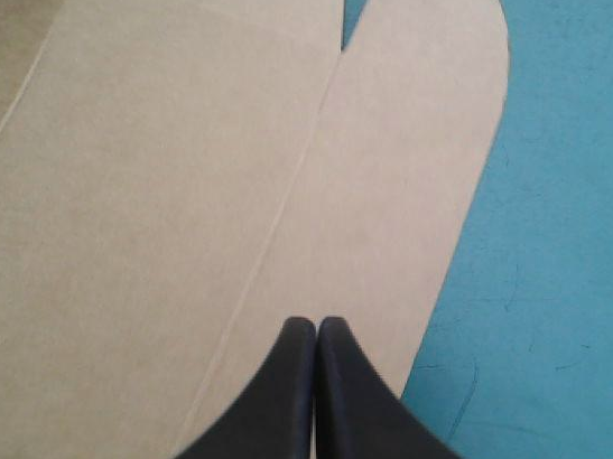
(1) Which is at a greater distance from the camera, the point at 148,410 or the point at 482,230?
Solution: point at 482,230
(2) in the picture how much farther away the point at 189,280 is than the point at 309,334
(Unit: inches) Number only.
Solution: 6.1
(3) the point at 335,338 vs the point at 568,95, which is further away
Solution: point at 568,95
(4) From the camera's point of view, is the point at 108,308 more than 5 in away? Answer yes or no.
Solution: Yes
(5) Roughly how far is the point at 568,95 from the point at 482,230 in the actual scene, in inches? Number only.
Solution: 3.7
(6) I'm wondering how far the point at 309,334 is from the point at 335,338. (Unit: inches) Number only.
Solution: 0.2
